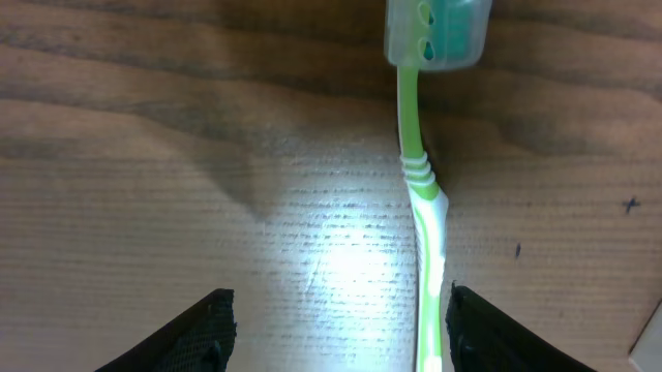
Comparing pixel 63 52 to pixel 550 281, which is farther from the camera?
pixel 550 281

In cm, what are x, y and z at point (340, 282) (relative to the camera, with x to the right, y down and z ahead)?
(0.3, 3.6, 12.7)

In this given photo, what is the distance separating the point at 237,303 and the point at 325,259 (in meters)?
0.042

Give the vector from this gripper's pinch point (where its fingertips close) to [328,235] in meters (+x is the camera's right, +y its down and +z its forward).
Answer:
(0.000, -0.017, 0.024)

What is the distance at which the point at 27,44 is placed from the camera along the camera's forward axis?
3.87 inches

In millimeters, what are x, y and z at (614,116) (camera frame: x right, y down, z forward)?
(84, -21, 99)

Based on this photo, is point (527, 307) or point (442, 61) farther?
point (527, 307)

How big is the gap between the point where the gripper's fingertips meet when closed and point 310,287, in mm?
35

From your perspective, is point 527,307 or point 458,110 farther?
point 527,307

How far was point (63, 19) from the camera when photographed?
0.312 ft

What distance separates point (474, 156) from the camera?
0.105m

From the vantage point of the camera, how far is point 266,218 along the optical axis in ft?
0.387

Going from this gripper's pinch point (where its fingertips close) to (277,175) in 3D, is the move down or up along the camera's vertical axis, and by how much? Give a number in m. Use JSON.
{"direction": "up", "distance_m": 0.038}

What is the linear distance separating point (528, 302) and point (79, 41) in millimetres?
175

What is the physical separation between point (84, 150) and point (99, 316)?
7.5 cm

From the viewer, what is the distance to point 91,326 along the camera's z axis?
5.61 inches

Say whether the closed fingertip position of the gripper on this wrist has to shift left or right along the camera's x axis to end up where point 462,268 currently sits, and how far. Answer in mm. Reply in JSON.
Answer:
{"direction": "right", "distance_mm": 48}

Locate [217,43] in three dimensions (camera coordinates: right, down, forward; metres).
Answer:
(-0.033, -0.041, 0.096)

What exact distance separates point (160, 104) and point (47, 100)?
0.037 metres

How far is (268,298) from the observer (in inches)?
5.19

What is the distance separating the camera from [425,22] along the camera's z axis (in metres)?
0.086

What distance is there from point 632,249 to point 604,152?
0.133 ft

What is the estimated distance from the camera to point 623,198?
10.9 cm

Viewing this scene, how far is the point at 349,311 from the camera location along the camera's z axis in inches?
5.23
